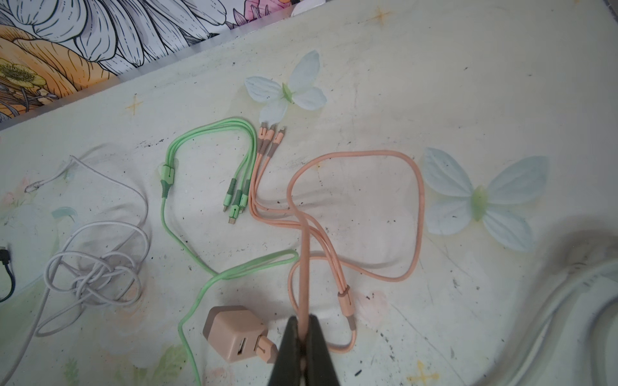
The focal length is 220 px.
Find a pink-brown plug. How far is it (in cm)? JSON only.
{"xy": [233, 333], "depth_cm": 18.3}
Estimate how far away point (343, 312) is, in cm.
20.8
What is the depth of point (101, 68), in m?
0.377
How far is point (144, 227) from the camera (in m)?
0.288
